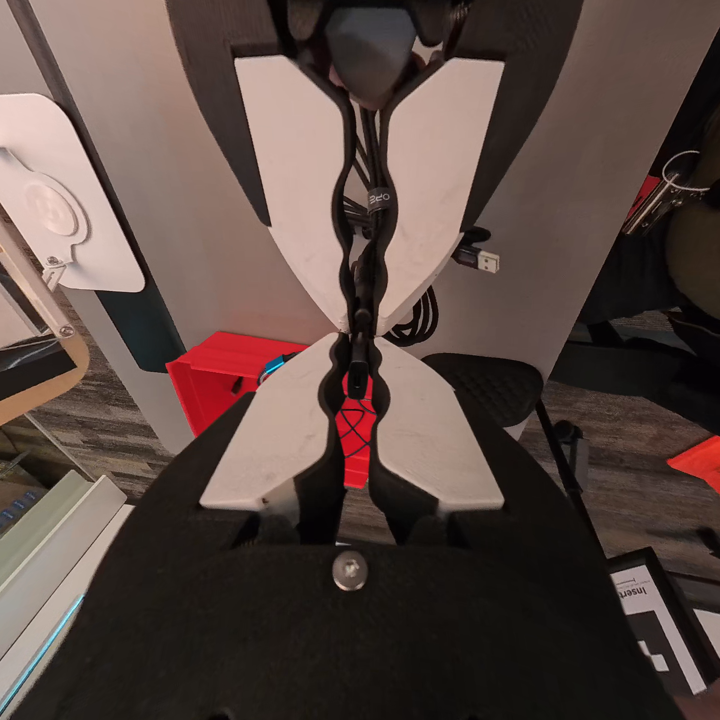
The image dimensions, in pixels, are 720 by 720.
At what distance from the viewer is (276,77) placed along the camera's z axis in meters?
0.074

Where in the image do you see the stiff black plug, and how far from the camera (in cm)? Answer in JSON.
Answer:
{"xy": [356, 376], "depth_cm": 12.6}

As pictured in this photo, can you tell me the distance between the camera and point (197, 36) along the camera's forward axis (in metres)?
0.070

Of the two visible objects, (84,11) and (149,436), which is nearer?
(84,11)

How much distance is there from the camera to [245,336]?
1.538 feet

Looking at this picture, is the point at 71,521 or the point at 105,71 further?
the point at 71,521

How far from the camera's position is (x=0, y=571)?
2.228 m

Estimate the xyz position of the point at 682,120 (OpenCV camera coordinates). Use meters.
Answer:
(0.359, -0.266, 0.336)

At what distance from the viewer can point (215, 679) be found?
1.56 inches

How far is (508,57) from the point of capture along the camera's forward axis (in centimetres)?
7.0

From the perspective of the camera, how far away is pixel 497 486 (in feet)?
0.219

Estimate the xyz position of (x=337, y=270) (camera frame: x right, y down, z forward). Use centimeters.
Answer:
(-0.8, -3.2, 10.7)

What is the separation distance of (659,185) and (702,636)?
0.684 m

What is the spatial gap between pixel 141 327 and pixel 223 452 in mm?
545

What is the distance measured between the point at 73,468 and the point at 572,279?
389.4 cm

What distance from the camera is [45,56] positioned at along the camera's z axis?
11.85 inches

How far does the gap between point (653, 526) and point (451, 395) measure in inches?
99.33

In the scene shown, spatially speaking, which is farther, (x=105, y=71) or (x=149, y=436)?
(x=149, y=436)
